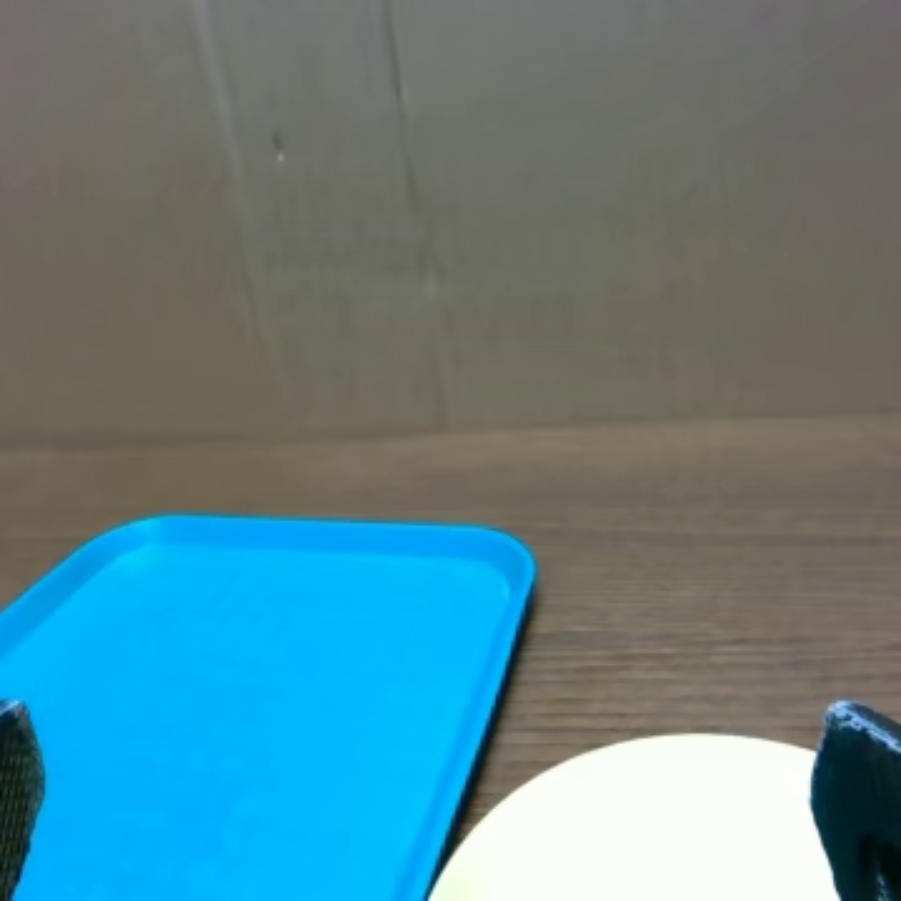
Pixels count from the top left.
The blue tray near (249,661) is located 0.339 m from the end effector's fingertips.
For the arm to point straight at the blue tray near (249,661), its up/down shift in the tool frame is 0.200 m down.
